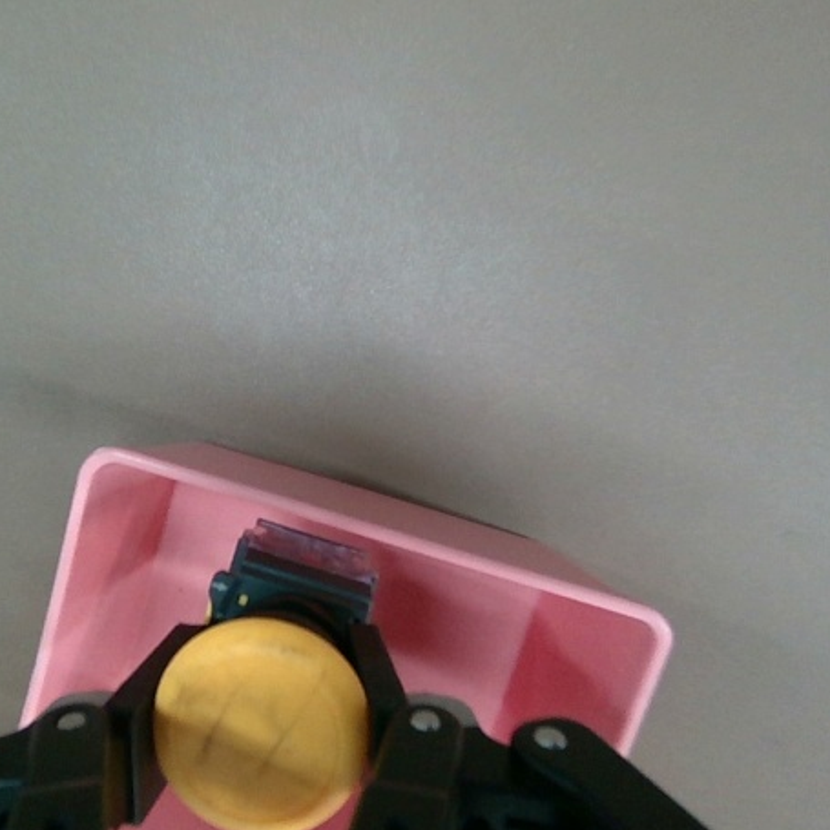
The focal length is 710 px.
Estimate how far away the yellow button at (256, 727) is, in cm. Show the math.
Physical span ~ 3.7 cm
Opposite edges: (154, 727), (367, 727)
Apparent span = 367 - 154 = 213 px
Depth = focal length * physical span / apparent span = 710 * 3.7 / 213 = 12.3 cm
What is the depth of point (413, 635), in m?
0.239
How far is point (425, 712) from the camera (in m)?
0.119
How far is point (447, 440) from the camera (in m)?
0.233
